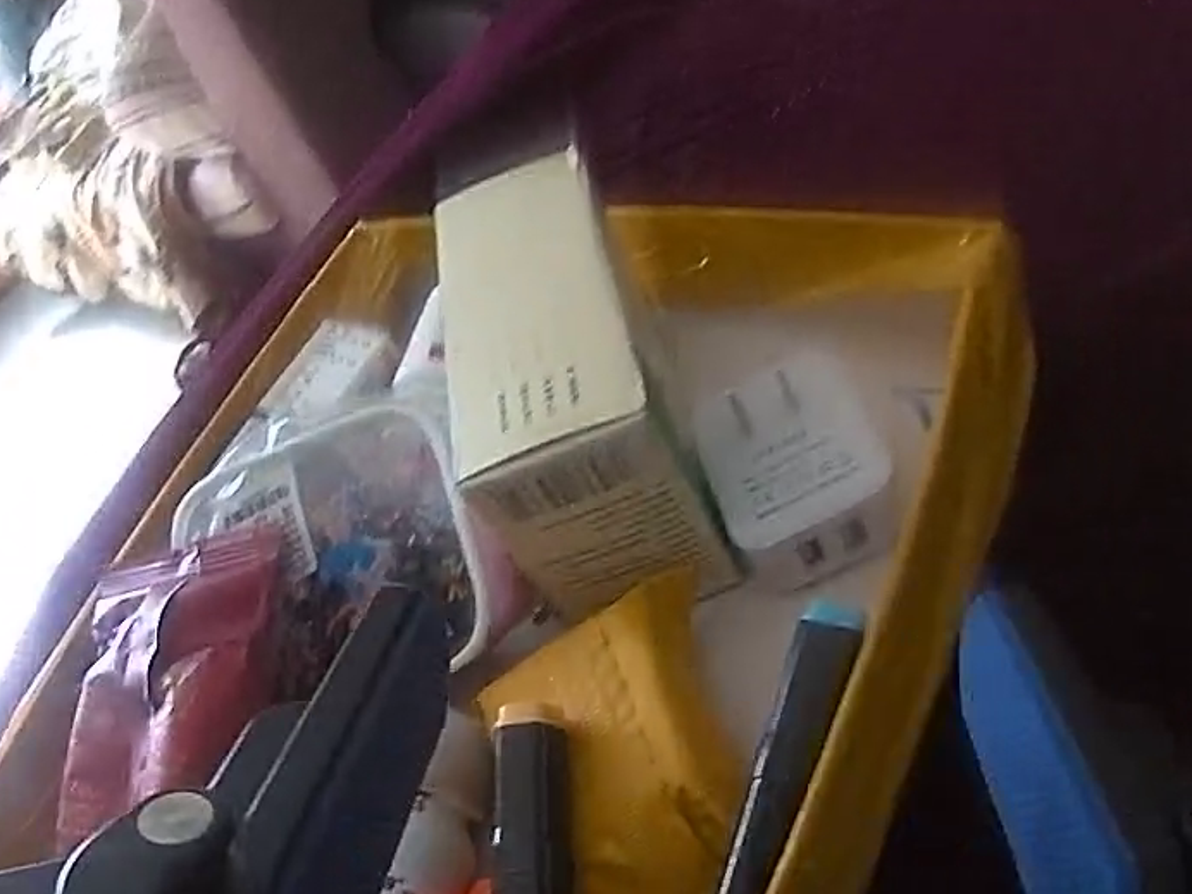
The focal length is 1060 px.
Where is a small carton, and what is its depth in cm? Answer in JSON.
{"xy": [576, 467], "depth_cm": 20.6}
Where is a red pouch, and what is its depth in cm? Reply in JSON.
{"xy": [183, 631], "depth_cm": 22.9}
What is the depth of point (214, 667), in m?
0.224
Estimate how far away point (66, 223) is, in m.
1.812
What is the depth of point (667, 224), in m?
0.285
